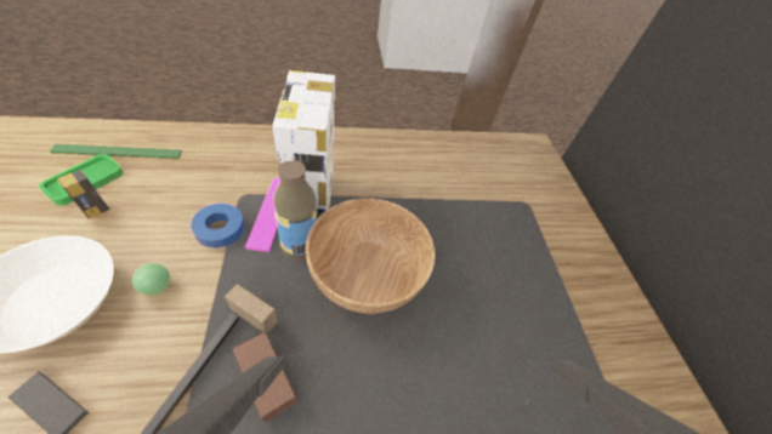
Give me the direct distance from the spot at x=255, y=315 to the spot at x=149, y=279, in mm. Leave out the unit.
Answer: 139
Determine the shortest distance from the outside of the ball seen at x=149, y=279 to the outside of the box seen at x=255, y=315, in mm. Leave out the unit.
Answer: 83
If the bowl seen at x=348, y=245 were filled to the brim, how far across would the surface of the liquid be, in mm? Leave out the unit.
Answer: 158
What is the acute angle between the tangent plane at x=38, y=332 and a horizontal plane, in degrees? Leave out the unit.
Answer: 0
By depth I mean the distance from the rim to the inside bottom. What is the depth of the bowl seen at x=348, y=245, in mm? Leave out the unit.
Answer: 65
